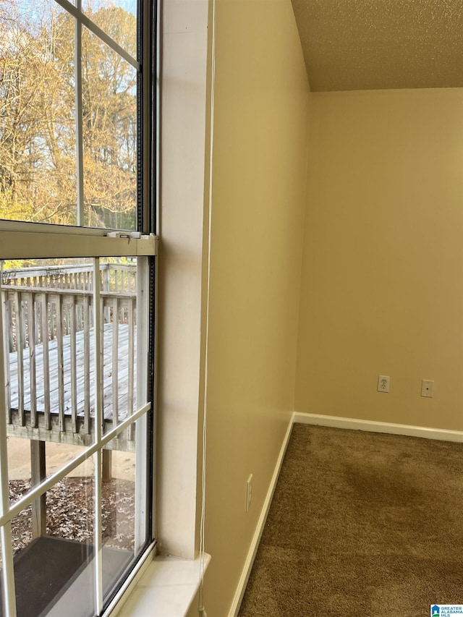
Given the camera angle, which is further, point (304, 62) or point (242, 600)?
point (304, 62)

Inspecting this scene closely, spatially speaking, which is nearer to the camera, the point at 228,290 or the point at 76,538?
the point at 76,538

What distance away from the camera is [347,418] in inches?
126

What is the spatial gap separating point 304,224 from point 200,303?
7.58 feet

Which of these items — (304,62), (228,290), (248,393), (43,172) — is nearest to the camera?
(43,172)

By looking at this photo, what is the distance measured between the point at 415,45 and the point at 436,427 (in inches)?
90.8

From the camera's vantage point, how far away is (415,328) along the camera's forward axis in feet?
9.98

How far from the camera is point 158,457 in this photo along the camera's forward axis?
101cm

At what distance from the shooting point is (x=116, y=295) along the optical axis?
2.75ft

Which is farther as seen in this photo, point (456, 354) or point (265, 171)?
point (456, 354)

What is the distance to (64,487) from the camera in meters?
0.71

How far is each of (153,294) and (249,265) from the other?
0.55m

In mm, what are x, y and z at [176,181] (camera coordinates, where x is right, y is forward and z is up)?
(-110, 913, 254)

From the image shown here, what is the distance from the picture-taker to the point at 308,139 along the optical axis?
303 cm

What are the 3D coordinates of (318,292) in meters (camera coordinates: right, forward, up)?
(0.60, 3.15, 0.11)

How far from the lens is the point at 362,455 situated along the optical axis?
9.03ft

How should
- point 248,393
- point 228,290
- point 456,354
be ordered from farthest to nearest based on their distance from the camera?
1. point 456,354
2. point 248,393
3. point 228,290

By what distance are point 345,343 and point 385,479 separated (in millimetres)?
962

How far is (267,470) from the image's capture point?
2072 mm

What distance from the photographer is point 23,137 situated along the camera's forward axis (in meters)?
0.58

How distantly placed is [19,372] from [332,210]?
2.74m

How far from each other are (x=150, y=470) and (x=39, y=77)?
766 mm

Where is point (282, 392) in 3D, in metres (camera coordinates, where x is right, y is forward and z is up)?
(0.29, 2.57, -0.47)
